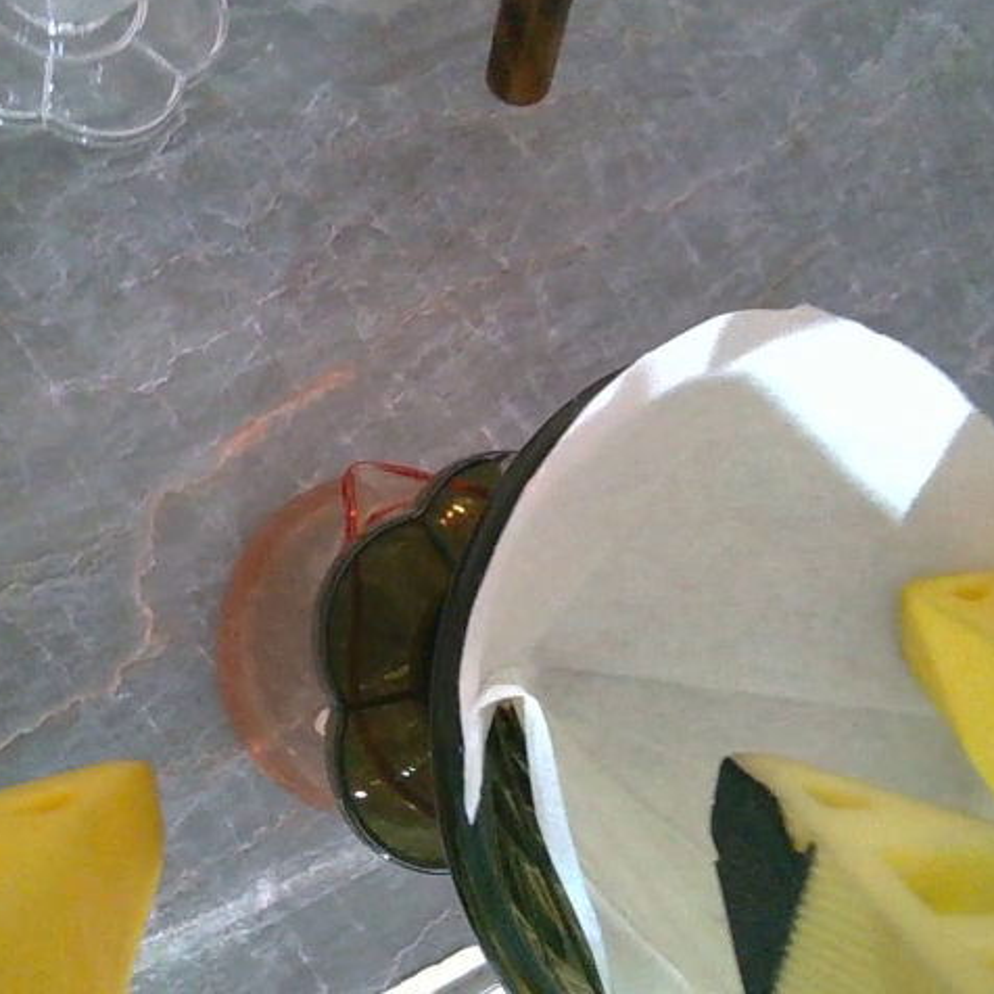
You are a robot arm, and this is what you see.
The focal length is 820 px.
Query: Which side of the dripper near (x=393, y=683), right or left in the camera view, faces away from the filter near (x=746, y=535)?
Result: Left.
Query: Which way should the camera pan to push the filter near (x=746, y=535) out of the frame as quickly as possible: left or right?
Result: Left.
